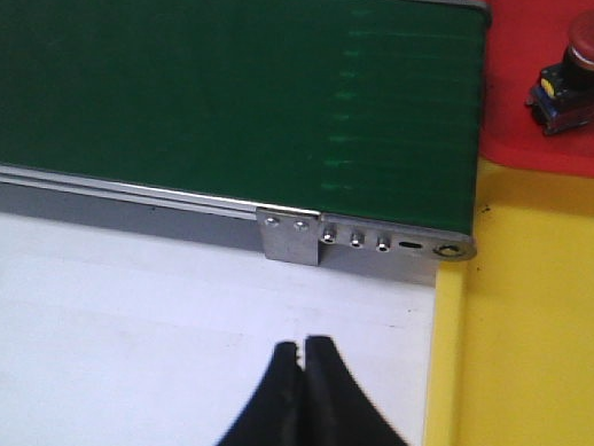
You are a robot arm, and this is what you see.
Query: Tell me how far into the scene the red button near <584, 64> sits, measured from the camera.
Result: 31.9cm
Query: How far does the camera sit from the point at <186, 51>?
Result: 33.1cm
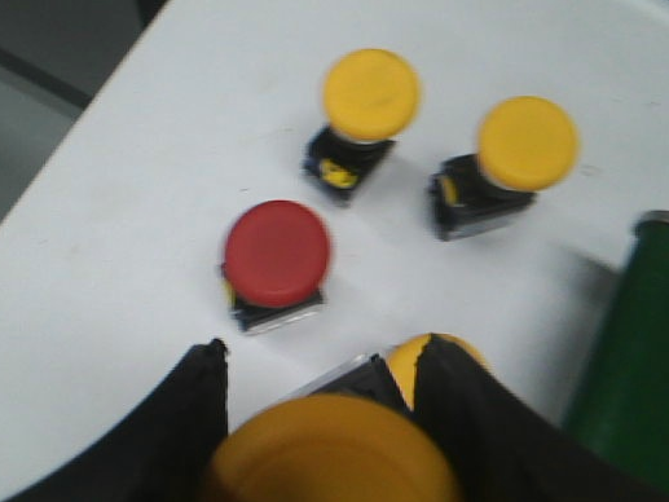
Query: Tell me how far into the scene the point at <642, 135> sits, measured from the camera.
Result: 32.7cm
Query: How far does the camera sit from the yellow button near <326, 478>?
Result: 9.1cm
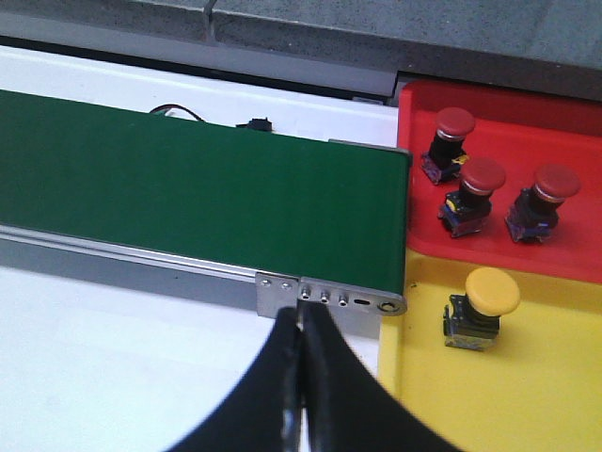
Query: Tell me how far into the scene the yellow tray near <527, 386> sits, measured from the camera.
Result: 36.8cm
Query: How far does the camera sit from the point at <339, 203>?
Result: 38.9cm
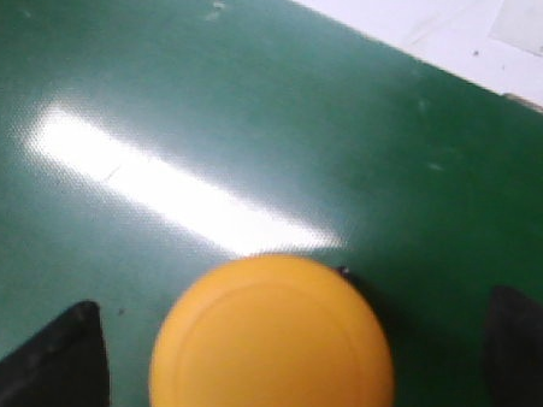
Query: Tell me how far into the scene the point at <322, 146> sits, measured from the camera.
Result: 17.1cm
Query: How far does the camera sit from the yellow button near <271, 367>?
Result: 11.4cm
